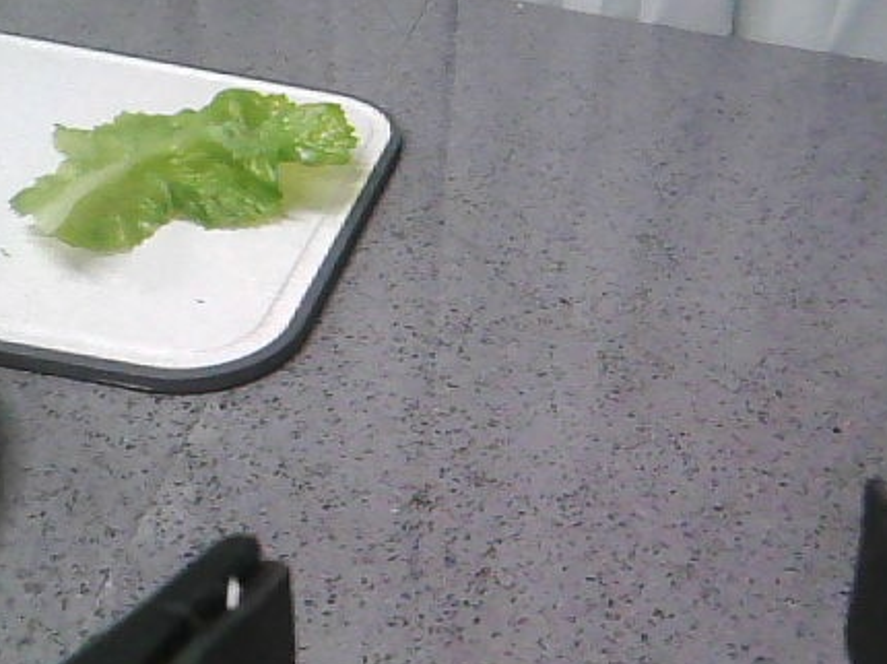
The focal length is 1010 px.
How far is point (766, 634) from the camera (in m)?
0.317
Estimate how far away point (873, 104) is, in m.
0.662
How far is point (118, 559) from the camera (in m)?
0.307
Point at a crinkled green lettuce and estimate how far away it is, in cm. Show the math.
Pixel: (137, 172)
Edge pixels: (13, 206), (354, 132)
Size in the image = sqrt((354 - 13)^2 + (206 - 132)^2) = 349 px
Physical size ≈ 14.7 cm
Distance = focal length * physical size / size in the image = 1010 * 14.7 / 349 = 42.5 cm
